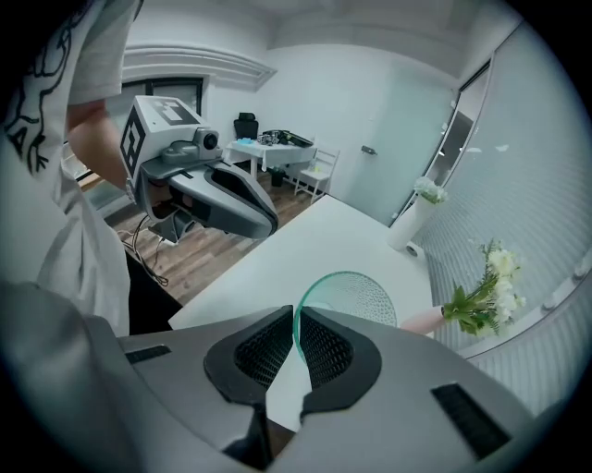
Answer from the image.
1. Length of the straight line joining the tall white vase near (413, 222) and the white table near (314, 242)? Report lengths in m.
0.39
2. Give me the range from the camera to the white table near (314, 242). Report lengths in m.
0.45
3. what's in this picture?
A fisheye view from a gripper pinching the rim of a green mesh-like piece over a white table, with flowers in vases on the right and a person holding another gripper device on the left.
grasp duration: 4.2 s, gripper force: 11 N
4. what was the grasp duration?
4.2 s
5. Next, the distance between point (345, 171) and point (377, 185). Report lengths in m.
0.52
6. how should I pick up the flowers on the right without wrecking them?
Grip the vase gently rather than the blooms, and keep it upright once lifted.
